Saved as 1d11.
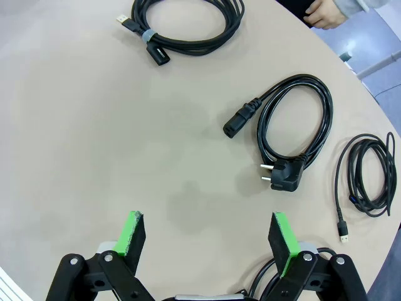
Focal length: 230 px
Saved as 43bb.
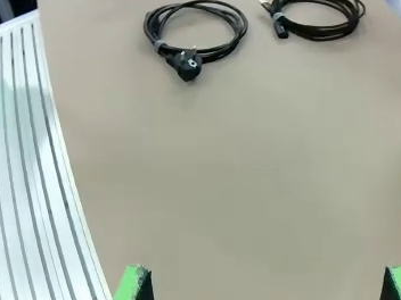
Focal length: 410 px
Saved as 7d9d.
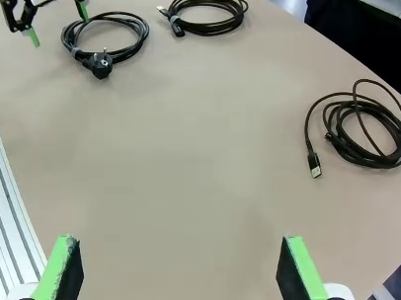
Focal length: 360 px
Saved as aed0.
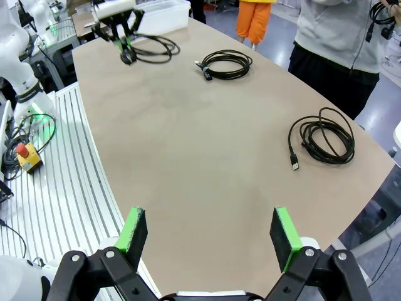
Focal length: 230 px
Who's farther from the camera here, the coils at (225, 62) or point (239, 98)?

coils at (225, 62)

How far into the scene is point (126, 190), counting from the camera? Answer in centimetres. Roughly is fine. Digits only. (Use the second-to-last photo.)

43

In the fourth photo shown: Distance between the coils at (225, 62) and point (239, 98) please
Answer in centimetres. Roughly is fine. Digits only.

19

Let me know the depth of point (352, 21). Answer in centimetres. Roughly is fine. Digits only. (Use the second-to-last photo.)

75

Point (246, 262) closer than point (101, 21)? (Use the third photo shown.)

yes

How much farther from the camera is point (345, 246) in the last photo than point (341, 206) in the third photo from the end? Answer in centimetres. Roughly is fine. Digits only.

64

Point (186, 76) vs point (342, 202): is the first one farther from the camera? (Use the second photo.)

yes

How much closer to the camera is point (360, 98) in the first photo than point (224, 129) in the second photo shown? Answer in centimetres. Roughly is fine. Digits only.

19

